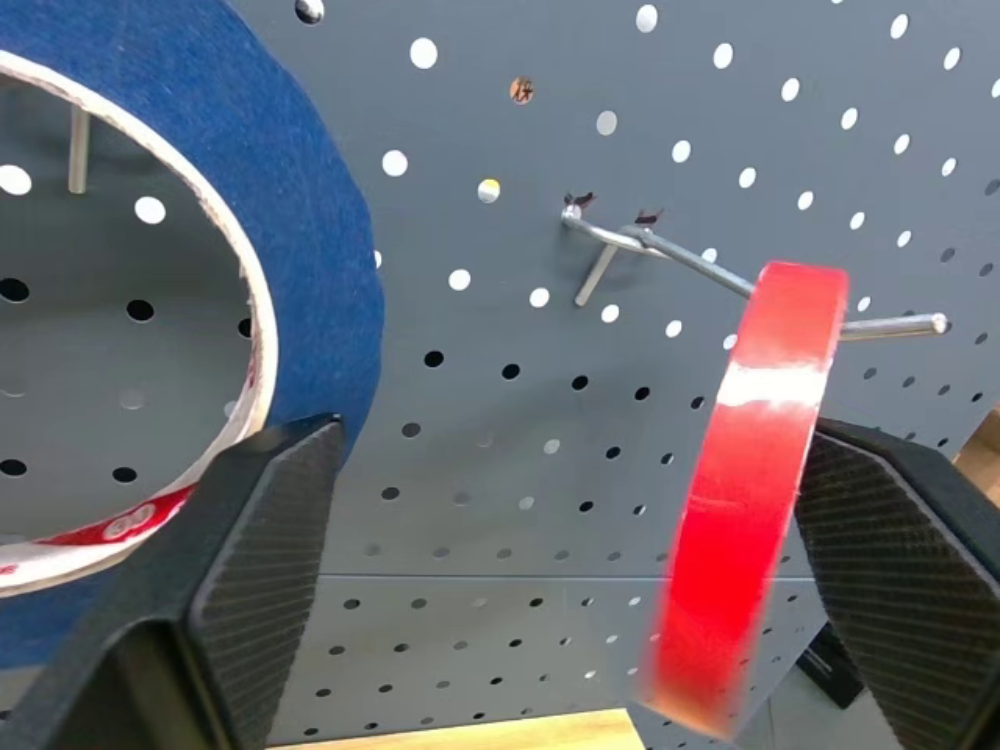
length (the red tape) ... 77 mm
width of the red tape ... 14 mm
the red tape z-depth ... 86 mm
